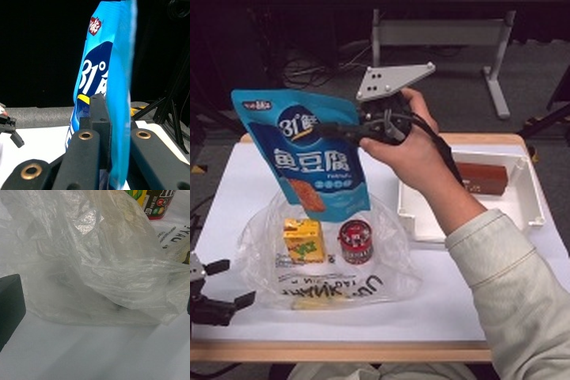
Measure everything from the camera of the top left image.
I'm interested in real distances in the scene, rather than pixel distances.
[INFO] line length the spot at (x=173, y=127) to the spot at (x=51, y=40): 127.7 cm
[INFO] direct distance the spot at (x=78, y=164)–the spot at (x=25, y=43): 107.6 cm
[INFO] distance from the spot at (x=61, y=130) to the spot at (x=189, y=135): 144.5 cm
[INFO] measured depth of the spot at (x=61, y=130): 51.3 cm
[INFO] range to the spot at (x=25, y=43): 99.8 cm
